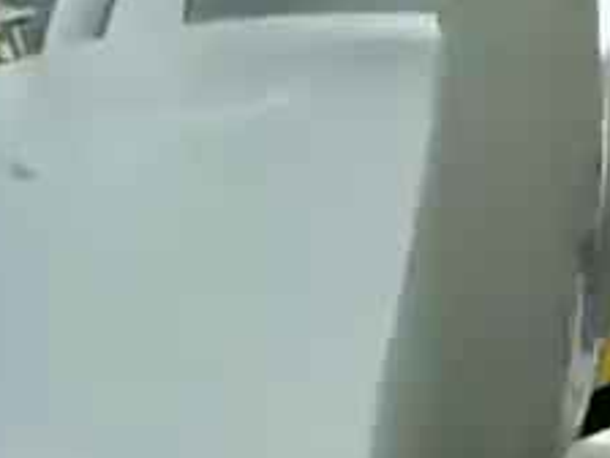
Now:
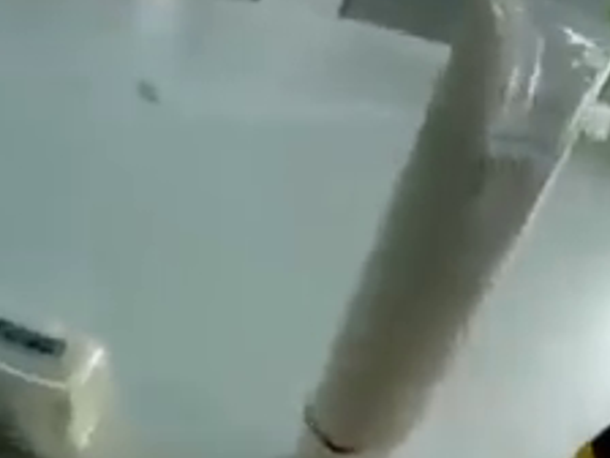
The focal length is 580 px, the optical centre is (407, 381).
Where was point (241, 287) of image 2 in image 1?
[194, 347]
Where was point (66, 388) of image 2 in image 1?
out of view
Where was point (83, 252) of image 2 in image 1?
[12, 377]
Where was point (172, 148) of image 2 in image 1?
[67, 222]
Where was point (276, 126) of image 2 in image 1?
[165, 157]
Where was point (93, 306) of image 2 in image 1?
[46, 436]
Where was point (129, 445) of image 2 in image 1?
out of view
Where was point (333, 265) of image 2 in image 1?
[281, 283]
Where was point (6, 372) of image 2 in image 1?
out of view
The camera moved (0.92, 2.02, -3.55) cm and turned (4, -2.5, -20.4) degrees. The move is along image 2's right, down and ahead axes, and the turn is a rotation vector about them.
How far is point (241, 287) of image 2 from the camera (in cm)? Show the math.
In image 1: (194, 347)
Lens distortion: too large to triangulate
Estimated depth ~ 29.3 cm
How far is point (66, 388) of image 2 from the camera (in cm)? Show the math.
In image 1: out of view, so can't triangulate
Estimated depth ~ 16.3 cm
